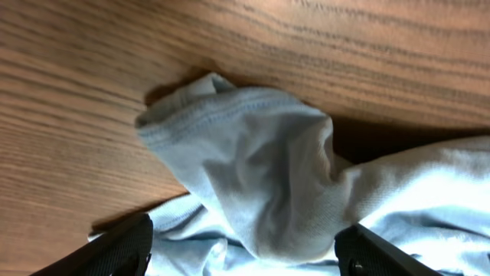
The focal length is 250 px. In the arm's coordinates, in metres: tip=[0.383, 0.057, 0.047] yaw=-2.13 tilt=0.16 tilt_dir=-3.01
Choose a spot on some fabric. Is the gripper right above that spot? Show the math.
Fabric: pixel (239, 139)
Spot straight below the gripper: (236, 164)
Gap right in the picture ~ 0.002 m
Gap up in the picture ~ 0.013 m
Picture right, in the arm's axes = (cos(yaw), sin(yaw)) = (cos(-2.13), sin(-2.13)) = (-0.531, -0.848)
Picture up, in the arm's axes = (-sin(yaw), cos(yaw)) = (0.848, -0.531)
Move = gap right * picture right + gap up * picture up = 0.002 * (-0.531, -0.848) + 0.013 * (0.848, -0.531) = (0.010, -0.009) m
New position = tip + move = (0.383, 0.057) + (0.010, -0.009) = (0.393, 0.048) m
Distance to move = sqrt(0.010**2 + (-0.009)**2) = 0.013 m
Lined up (within 0.02 m)? 0.013 < 0.02, so yes
